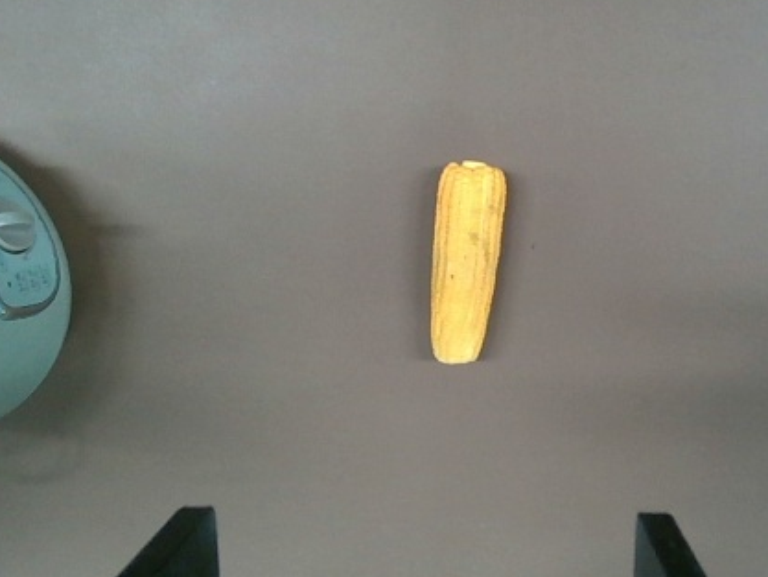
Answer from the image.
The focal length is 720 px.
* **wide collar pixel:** No wide collar in view
